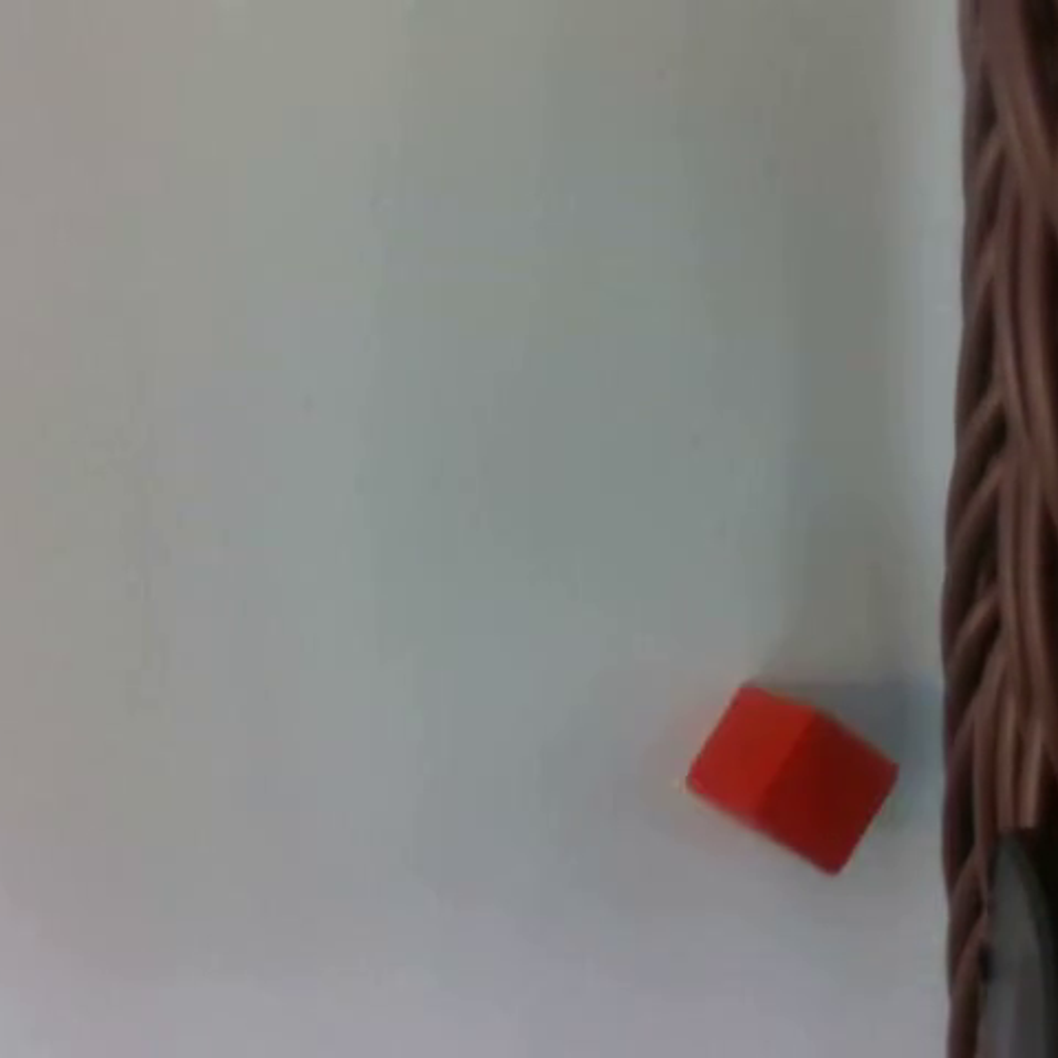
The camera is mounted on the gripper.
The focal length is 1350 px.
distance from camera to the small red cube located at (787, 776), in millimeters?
303 millimeters.
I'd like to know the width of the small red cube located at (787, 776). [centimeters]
4.2 centimeters wide.
